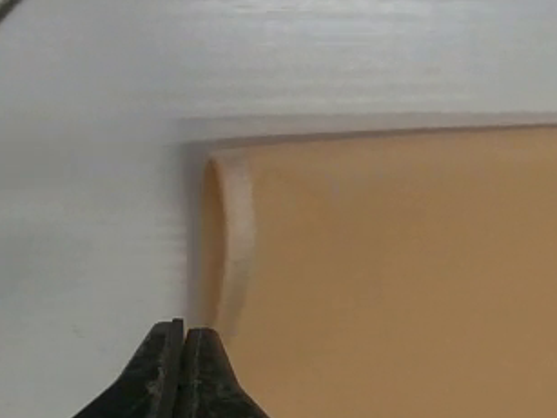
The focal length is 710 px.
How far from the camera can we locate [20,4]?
0.171 meters

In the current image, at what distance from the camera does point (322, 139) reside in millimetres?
210

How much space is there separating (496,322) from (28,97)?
0.563 feet

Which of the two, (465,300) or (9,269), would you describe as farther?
(465,300)

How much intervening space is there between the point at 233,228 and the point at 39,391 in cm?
7.6

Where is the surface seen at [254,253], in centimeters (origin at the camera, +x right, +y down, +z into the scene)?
(-0.7, 1.3, 21.0)

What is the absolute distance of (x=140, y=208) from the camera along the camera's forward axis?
0.197 metres

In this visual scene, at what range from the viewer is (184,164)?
198 millimetres

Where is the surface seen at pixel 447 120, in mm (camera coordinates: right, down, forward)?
(51, -26, 223)

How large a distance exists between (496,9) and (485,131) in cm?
3.6

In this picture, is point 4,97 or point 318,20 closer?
point 4,97

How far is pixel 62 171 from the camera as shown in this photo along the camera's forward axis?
18.6cm

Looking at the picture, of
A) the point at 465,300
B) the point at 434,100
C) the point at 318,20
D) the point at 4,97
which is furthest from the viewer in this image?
the point at 465,300

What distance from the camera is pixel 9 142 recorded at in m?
0.179

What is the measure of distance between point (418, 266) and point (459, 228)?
0.018 metres

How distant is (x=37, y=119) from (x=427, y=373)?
0.509 feet

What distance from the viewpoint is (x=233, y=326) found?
0.215 meters

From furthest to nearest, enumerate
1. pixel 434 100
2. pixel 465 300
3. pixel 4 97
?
pixel 465 300 → pixel 434 100 → pixel 4 97

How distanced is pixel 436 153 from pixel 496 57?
0.033m

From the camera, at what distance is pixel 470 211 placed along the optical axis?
9.16 inches

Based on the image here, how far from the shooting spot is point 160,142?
194mm

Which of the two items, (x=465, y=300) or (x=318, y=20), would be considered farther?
(x=465, y=300)

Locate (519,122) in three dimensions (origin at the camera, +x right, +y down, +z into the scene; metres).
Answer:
(0.075, -0.027, 0.232)
